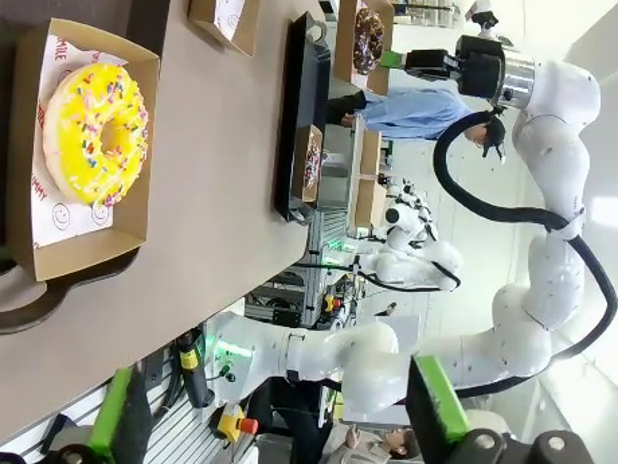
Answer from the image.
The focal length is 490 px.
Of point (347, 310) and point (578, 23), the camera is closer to point (347, 310).
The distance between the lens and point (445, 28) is 436 cm.
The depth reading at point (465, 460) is 9 cm.
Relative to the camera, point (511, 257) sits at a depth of 473 cm.
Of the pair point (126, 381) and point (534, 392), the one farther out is point (534, 392).
